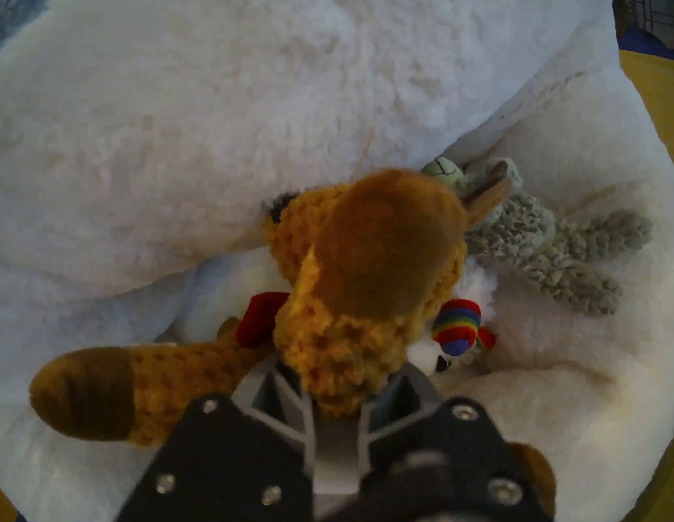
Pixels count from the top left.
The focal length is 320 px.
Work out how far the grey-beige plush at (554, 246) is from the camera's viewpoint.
6.4 in
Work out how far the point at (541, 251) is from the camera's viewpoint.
6.5 in
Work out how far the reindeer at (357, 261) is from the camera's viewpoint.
3.0 in
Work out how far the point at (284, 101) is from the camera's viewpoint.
3.3 in
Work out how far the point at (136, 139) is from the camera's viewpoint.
2.8 in
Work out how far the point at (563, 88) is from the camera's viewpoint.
8.0 in
